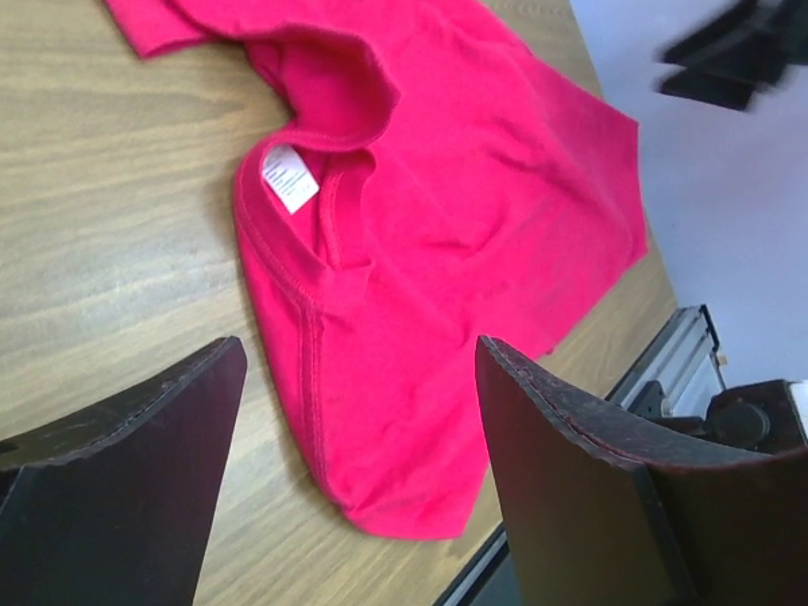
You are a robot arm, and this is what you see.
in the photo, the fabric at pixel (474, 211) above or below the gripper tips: Above
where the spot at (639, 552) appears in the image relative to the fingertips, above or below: Below
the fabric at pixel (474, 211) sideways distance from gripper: Right 8 cm
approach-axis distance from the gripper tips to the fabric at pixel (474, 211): 22 cm
